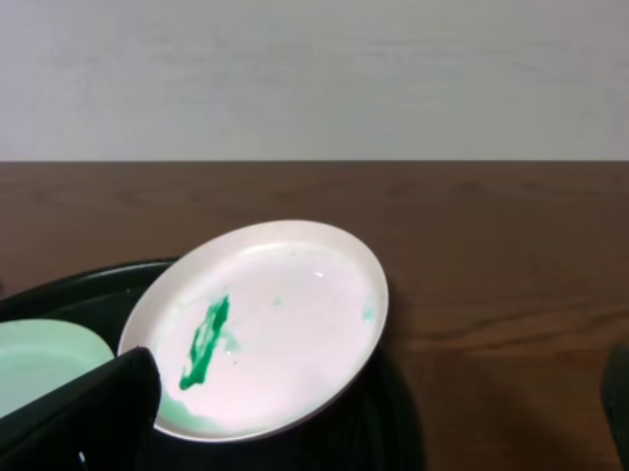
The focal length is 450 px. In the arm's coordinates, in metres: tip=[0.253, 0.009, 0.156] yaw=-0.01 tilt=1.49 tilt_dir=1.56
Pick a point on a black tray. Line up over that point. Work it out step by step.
Black tray: at (362, 435)
Where the gripper would land: below the picture
Gap right in the picture ~ -0.013 m
Gap up in the picture ~ 0.101 m
Picture right, in the arm's axes = (cos(yaw), sin(yaw)) = (cos(-0.01), sin(-0.01)) = (1.000, -0.010)
Picture up, in the arm's axes = (-sin(yaw), cos(yaw)) = (0.010, 1.000)
Move = gap right * picture right + gap up * picture up = -0.013 * (1.000, -0.010) + 0.101 * (0.010, 1.000) = (-0.012, 0.101) m
New position = tip + move = (0.253, 0.009) + (-0.012, 0.101) = (0.241, 0.110) m
Distance to move = sqrt((-0.012)**2 + 0.101**2) = 0.102 m
Lined up before the move (within 0.02 m)? 0.102 >= 0.02, so no
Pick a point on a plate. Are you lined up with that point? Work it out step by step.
Plate: at (257, 319)
Where the gripper would land: below the picture
Gap right in the picture ~ -0.090 m
Gap up in the picture ~ 0.181 m
Picture right, in the arm's axes = (cos(yaw), sin(yaw)) = (cos(-0.01), sin(-0.01)) = (1.000, -0.010)
Picture up, in the arm's axes = (-sin(yaw), cos(yaw)) = (0.010, 1.000)
Move = gap right * picture right + gap up * picture up = -0.090 * (1.000, -0.010) + 0.181 * (0.010, 1.000) = (-0.088, 0.182) m
New position = tip + move = (0.253, 0.009) + (-0.088, 0.182) = (0.165, 0.191) m
Distance to move = sqrt((-0.088)**2 + 0.182**2) = 0.202 m
Lined up (within 0.02 m)? 0.202 >= 0.02, so no
